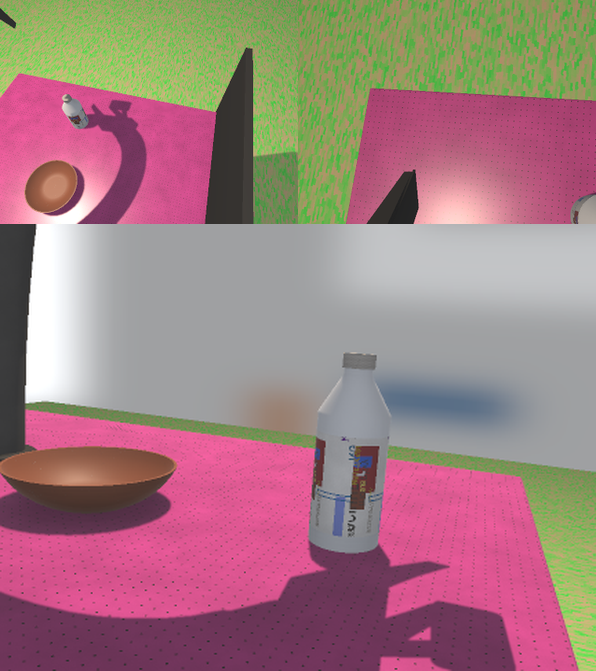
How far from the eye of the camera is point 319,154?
147.6 cm

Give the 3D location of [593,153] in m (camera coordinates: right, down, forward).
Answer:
(0.235, 0.065, 0.528)

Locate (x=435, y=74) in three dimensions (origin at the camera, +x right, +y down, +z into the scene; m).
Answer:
(-0.046, -0.157, 1.431)

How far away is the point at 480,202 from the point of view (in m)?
0.55

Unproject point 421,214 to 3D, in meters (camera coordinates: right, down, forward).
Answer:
(-0.043, 0.175, 0.574)

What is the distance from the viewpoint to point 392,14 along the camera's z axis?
1.56 metres

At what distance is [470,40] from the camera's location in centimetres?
142.9

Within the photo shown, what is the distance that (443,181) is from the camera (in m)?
0.58

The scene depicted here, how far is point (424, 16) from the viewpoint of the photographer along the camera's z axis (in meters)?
1.51

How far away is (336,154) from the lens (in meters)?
1.46

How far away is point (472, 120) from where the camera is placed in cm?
59.3

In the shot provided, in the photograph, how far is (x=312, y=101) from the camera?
1549mm
